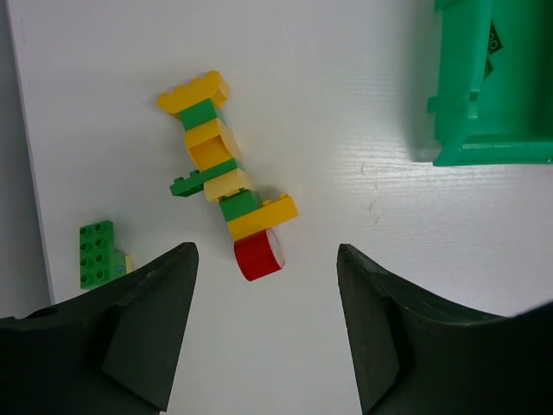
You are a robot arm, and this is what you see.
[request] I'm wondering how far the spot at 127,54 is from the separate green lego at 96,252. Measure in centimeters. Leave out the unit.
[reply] 19.4
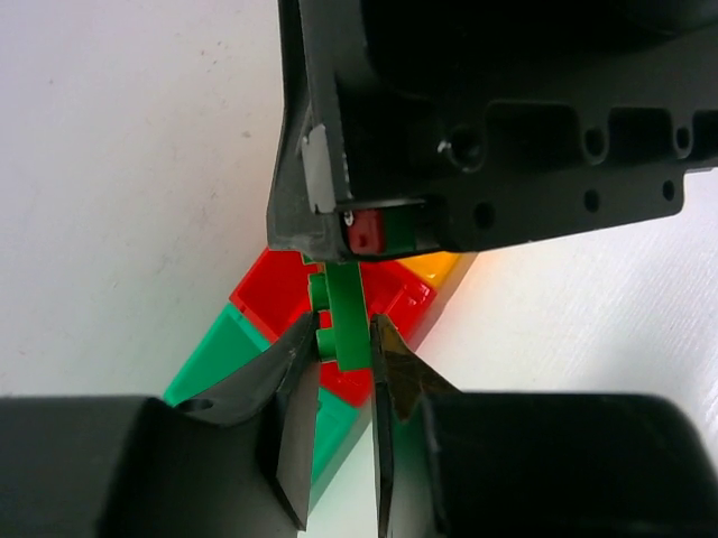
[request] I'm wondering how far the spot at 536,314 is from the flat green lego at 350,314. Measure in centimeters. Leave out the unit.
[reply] 26.3
